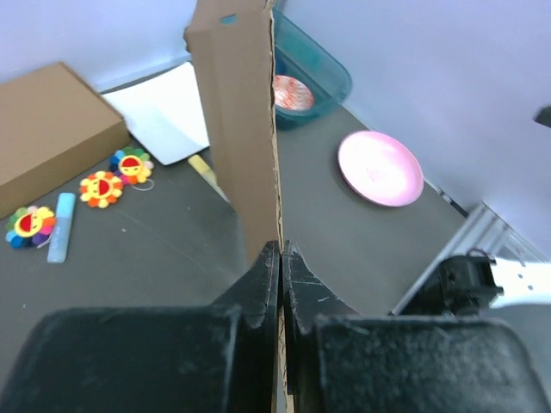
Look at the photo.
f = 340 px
Say how far the surface at <100, 236> is from the surface at <183, 230>. Report lengths in centimetres. -> 13.2 cm.
Say how far the surface at <239, 272> is from the surface at <529, 162>. Report lengths in centimetres. -> 62.0 cm.
Say how far the surface at <129, 76> is from the surface at <298, 81>. Report lengths in centimetres. -> 38.1 cm.
Need the farther of the surface at <328, 212> and the surface at <100, 236> from the camera. -> The surface at <328, 212>.
Depth comparison between the surface at <529, 162> and the surface at <239, 272>: which is farther? -> The surface at <529, 162>.
The surface at <129, 76> is how far from the camera, in centimetres? -> 75.1 cm.
which of the surface at <183, 230> and the surface at <298, 81> does the camera see from farther away -> The surface at <298, 81>.
